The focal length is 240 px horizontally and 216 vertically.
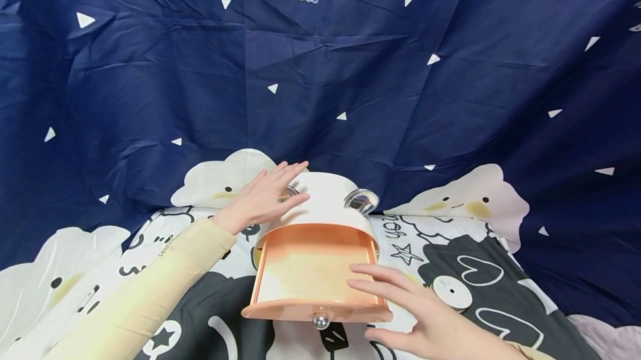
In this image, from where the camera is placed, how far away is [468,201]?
0.75 metres

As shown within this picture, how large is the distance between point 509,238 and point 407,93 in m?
0.52

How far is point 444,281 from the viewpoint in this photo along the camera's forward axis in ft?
1.82

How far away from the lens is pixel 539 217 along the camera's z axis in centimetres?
58.2

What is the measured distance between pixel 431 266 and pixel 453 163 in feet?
0.98

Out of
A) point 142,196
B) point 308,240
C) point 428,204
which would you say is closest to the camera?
point 308,240

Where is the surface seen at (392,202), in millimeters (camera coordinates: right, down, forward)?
(221, 73, 684)

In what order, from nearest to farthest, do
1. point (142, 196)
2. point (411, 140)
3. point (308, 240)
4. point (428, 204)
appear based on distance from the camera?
point (308, 240) → point (411, 140) → point (142, 196) → point (428, 204)

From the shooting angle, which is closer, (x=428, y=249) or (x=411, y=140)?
(x=411, y=140)

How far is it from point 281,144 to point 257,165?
0.09 meters

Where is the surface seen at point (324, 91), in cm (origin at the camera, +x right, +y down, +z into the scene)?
(2.2, -21.0, 51.5)

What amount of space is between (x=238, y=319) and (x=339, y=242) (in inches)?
10.80

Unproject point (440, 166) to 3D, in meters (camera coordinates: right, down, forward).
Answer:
(0.313, -0.038, 0.596)

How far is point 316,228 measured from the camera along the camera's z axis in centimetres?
46.1

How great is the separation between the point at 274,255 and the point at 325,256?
88 millimetres

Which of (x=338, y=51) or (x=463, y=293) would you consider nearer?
(x=338, y=51)

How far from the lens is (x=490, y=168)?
2.171 ft

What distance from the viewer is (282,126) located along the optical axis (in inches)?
21.94

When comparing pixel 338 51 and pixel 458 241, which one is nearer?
pixel 338 51

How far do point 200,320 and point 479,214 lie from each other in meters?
0.82

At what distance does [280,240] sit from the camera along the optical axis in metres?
0.43

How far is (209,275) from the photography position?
57.5cm

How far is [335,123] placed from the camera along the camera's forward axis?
577 millimetres
